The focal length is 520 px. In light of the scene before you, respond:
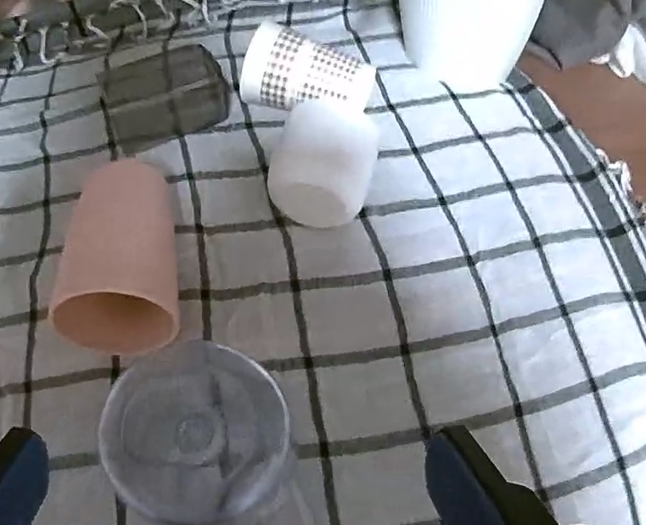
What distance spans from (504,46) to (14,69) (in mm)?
501

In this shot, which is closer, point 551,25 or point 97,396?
point 97,396

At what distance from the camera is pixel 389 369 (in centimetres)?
30.2

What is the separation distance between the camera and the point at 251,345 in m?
0.308

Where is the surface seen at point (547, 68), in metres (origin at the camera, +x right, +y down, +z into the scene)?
(0.243, -0.203, 0.491)

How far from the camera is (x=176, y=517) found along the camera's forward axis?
0.474ft

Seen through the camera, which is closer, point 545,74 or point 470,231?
point 470,231

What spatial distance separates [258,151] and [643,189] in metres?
0.338

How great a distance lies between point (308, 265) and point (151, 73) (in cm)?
19.9

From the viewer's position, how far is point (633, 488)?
0.848 feet

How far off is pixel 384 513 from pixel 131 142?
0.334 metres

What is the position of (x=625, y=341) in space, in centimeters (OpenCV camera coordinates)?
(20.9, 5.0, 31.3)

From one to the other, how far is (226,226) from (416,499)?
8.51 inches

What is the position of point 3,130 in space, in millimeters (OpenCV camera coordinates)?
(-298, -132, 421)

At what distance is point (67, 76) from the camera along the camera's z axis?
46.4 cm

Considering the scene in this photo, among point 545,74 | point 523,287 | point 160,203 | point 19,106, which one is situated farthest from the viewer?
point 545,74

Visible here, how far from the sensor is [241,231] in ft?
1.166

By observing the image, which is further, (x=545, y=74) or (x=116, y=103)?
(x=545, y=74)

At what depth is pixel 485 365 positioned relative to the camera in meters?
0.303

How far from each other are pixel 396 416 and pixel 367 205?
0.499ft

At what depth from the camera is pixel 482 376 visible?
0.984 feet

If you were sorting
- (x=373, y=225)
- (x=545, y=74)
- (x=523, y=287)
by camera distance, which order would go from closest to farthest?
1. (x=523, y=287)
2. (x=373, y=225)
3. (x=545, y=74)

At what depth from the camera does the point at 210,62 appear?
387 mm
